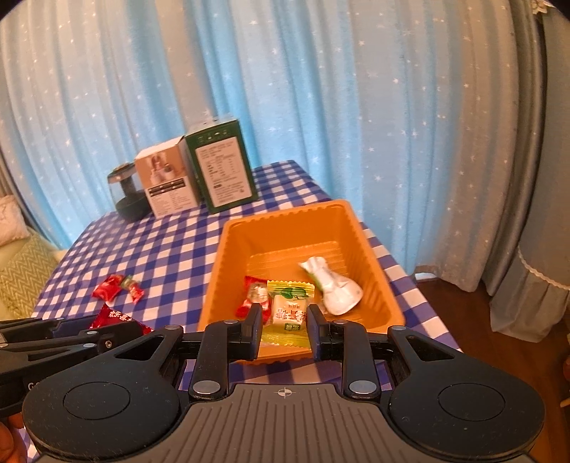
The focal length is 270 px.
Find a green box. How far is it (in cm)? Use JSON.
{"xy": [218, 156], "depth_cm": 56.3}
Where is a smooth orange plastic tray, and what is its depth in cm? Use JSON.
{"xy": [268, 245], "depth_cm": 46.5}
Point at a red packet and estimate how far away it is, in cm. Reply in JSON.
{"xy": [107, 317], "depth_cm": 16.9}
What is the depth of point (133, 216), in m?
0.702
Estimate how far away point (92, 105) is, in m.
0.749
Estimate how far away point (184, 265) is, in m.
0.488
